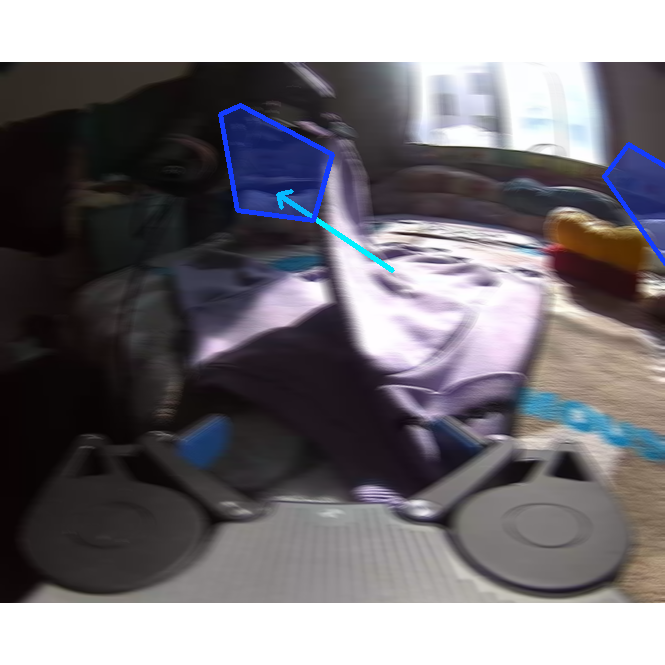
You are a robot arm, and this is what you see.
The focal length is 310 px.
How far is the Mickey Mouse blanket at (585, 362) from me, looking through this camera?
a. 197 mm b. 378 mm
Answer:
a.
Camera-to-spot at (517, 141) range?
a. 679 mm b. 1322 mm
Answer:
b.
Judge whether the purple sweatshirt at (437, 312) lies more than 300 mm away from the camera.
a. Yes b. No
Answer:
b.
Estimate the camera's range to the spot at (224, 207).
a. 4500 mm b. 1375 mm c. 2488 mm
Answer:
b.
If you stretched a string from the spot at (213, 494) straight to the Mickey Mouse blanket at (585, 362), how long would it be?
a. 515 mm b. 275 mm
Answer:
b.
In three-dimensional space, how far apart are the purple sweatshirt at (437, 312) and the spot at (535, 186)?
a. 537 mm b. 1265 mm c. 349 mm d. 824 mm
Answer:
b.
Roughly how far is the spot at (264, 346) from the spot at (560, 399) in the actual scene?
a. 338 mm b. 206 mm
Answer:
b.
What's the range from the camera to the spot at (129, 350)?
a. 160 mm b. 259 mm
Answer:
b.
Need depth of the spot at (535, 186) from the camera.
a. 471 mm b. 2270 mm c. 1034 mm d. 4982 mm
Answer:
c.
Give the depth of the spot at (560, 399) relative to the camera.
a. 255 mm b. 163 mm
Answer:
b.
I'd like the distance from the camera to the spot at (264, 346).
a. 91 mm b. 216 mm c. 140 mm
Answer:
b.
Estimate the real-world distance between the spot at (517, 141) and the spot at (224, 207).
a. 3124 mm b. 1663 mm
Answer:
b.
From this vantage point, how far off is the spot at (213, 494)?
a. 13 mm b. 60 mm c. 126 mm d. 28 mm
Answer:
b.
